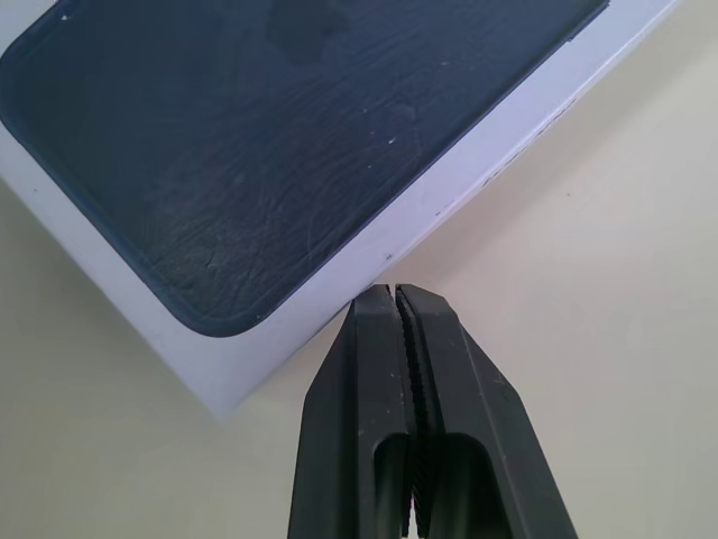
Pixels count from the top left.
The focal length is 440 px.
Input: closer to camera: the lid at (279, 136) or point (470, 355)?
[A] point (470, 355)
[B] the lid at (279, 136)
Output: [A] point (470, 355)
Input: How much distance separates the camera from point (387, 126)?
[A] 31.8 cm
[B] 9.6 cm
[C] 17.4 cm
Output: [B] 9.6 cm
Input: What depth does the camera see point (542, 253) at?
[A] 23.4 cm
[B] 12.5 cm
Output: [B] 12.5 cm
